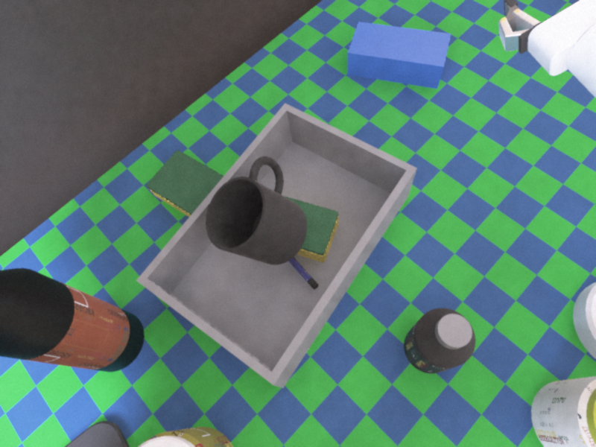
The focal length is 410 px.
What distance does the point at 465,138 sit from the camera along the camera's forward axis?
594mm

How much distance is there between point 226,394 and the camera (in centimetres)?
48.3

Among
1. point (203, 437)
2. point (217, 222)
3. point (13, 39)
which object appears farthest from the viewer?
point (13, 39)

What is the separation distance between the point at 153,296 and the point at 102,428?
0.525 feet

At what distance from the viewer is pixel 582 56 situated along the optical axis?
0.387m

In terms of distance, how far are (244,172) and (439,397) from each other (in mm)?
361

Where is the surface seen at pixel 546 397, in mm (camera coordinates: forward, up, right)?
(419, -179, 256)

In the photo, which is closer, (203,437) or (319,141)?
(203,437)

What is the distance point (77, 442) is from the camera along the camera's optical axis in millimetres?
468

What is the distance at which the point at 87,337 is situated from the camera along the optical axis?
40.7cm

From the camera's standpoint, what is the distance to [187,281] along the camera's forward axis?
54.3 cm

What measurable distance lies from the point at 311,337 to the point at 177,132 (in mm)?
393

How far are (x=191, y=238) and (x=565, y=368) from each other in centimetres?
46.2

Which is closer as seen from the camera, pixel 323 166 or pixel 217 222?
pixel 217 222

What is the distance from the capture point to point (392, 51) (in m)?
0.614

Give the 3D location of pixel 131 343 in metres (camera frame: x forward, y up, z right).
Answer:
(0.490, -0.145, -0.201)

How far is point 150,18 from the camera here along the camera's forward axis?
0.643 m

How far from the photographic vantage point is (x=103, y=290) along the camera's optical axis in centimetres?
55.3

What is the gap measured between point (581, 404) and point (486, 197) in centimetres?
27.7

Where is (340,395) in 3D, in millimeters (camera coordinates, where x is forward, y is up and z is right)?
(470, -200, 49)

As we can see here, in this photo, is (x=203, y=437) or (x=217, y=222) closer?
(x=203, y=437)

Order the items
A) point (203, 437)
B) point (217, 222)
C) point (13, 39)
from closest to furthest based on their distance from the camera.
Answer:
point (203, 437) → point (217, 222) → point (13, 39)

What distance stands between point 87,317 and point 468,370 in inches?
16.43
